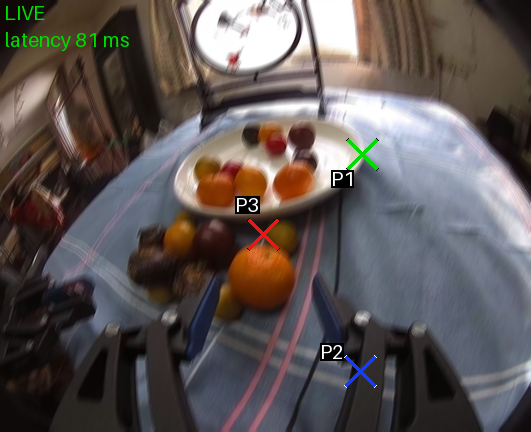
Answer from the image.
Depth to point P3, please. 198 mm
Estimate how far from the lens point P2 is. 48 mm
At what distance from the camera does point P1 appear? 202 mm
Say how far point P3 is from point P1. 142 mm
